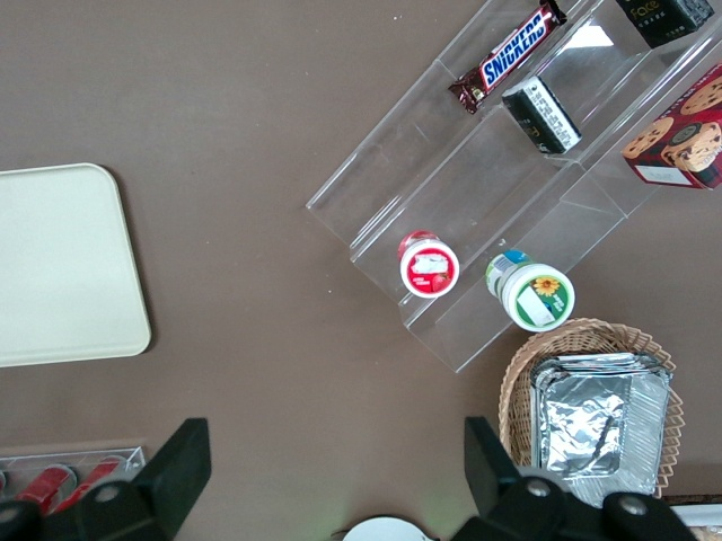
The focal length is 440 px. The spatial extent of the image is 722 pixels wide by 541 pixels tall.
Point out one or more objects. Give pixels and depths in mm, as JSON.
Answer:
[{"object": "red lid", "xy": [429, 265], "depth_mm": 407}, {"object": "green gum", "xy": [533, 295], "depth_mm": 348}, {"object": "cream tray", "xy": [56, 265], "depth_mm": 585}]

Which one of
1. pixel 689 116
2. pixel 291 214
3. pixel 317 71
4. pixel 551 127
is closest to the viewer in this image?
pixel 689 116

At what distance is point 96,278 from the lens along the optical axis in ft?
1.931

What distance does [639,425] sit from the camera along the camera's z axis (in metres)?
0.567

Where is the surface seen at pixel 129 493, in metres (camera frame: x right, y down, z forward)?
(-0.053, 0.050, 0.096)

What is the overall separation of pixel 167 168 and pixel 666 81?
0.552 metres

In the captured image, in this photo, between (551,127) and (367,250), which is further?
(367,250)

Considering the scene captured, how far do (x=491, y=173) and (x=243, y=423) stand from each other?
1.614 feet

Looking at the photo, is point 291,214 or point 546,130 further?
point 291,214

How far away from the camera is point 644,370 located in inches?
21.02

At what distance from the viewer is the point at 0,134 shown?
21.45 inches

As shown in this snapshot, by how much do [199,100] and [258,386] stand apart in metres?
0.392

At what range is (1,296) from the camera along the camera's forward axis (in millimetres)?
596

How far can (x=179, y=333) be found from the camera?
23.98 inches

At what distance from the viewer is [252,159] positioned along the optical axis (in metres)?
0.550

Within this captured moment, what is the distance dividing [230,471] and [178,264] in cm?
33.1

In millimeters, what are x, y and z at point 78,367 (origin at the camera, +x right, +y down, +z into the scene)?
(-417, 140, 623)

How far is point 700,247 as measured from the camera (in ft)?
1.876
